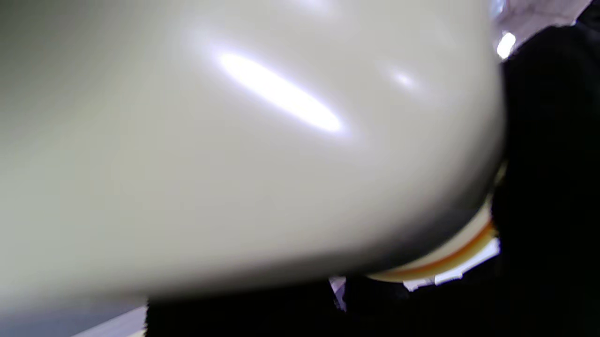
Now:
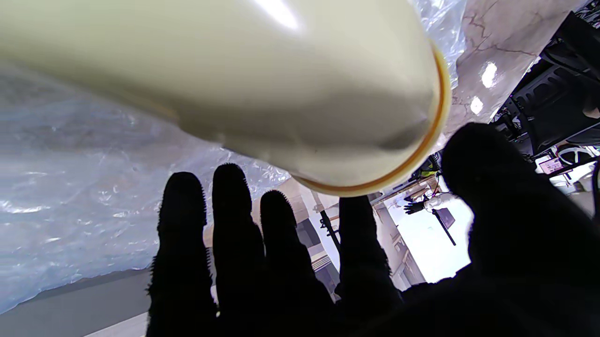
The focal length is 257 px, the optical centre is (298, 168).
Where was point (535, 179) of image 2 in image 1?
on the gripper
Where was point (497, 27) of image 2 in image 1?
out of view
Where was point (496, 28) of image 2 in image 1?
out of view
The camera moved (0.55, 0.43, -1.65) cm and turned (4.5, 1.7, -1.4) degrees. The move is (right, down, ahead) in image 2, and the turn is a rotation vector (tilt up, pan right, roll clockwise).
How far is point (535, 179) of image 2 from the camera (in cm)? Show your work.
In image 1: it moves with the camera, so can't triangulate
Depth by eye ≈ 6.2 cm
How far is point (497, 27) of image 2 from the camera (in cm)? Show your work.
In image 1: out of view, so can't triangulate
Depth by eye ≈ 22.0 cm
